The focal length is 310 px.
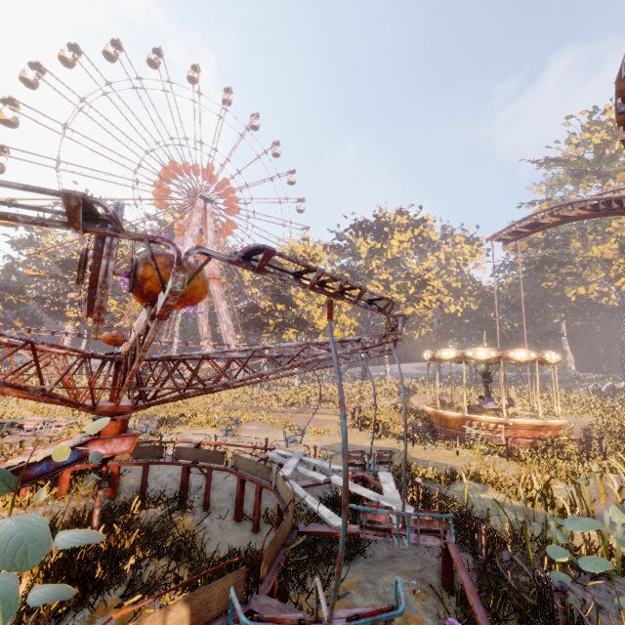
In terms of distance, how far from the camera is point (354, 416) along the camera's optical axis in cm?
2195

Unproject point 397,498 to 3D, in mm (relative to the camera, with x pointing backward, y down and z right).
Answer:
(-6625, 3944, 1812)

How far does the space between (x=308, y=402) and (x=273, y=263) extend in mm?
16678

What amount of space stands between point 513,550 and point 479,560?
4.90ft

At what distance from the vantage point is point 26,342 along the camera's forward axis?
3652 mm

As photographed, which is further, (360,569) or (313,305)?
(313,305)

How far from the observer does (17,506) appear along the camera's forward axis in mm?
6906

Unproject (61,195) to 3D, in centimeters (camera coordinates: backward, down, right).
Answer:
(-143, -53, -115)

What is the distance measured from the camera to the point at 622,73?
6047mm

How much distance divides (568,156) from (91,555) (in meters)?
64.8

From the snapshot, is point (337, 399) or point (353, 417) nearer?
point (353, 417)

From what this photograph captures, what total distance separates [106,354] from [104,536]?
10.3 ft

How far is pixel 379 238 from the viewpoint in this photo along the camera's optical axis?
51.5 meters

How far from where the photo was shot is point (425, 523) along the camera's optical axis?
3.69 m

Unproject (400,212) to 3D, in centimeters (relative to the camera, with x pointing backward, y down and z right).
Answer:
(-5119, -1640, 1448)

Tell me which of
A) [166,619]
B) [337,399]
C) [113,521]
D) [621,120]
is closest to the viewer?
[166,619]

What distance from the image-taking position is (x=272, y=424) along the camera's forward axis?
19281 mm

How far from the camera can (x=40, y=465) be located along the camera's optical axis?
457 centimetres

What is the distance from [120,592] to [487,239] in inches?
3190

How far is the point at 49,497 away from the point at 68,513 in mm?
918

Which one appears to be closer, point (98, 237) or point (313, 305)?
point (98, 237)

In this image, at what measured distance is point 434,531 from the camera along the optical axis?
3.68 meters

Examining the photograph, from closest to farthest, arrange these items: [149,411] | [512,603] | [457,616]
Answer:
[457,616], [512,603], [149,411]
